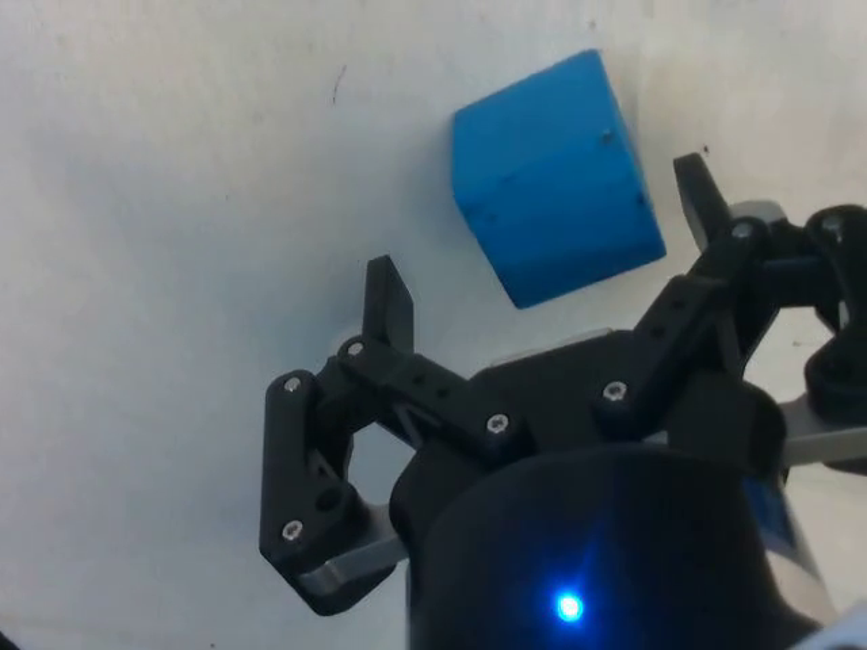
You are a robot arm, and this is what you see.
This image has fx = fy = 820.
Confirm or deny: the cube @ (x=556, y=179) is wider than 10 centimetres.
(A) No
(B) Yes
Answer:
(A)
